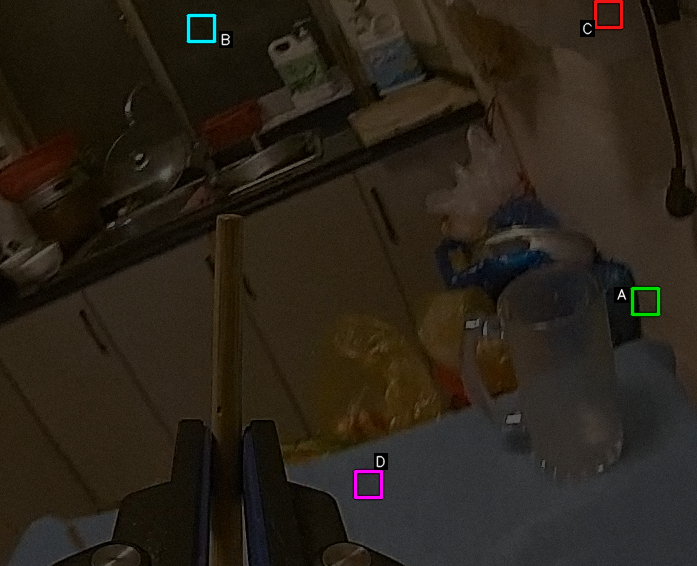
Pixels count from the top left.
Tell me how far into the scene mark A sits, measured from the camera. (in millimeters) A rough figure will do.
About 829 mm from the camera.
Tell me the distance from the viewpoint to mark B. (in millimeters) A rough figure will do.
I'd estimate 1818 mm.
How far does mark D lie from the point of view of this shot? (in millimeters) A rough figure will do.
It's 534 mm away.
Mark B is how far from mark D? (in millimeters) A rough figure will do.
Estimated: 1694 mm.
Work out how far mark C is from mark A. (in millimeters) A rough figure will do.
My estimate is 465 mm.
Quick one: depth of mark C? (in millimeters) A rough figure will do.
It's about 499 mm away.
